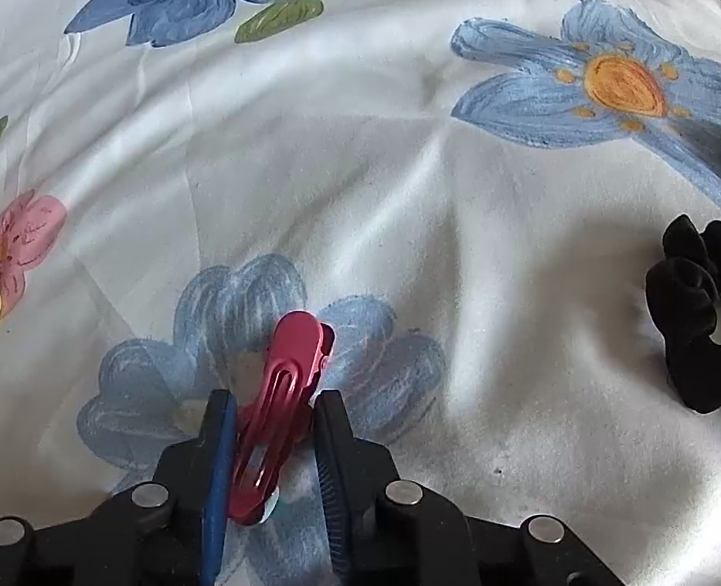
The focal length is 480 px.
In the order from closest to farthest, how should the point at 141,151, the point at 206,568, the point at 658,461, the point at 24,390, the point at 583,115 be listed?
the point at 206,568 → the point at 658,461 → the point at 24,390 → the point at 583,115 → the point at 141,151

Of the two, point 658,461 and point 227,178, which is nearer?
point 658,461

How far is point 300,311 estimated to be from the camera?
0.129m

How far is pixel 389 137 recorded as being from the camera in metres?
0.164

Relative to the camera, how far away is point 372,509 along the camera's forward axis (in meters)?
0.078

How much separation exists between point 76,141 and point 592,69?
0.262 m

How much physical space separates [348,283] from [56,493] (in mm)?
115

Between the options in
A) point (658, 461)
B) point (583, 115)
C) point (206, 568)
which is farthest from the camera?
point (583, 115)

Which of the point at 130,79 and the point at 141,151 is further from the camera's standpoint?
the point at 130,79

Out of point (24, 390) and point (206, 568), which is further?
point (24, 390)

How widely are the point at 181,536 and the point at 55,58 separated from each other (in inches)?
14.20

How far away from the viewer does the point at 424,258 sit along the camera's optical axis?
14.3 cm

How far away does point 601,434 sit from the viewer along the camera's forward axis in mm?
106

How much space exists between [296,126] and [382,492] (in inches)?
5.68

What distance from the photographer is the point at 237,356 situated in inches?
5.41

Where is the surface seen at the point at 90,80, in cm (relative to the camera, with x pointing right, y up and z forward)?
(-16.5, 13.6, 24.2)

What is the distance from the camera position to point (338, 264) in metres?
0.147

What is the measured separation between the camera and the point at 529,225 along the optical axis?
0.462 ft

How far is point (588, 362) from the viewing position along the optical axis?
0.117 m

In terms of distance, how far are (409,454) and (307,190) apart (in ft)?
0.308

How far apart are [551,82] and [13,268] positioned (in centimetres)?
25.6

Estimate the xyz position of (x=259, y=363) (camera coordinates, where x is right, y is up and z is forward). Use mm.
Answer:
(-29, -21, 136)

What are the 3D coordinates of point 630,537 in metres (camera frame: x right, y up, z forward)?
(0.067, -0.057, 0.089)
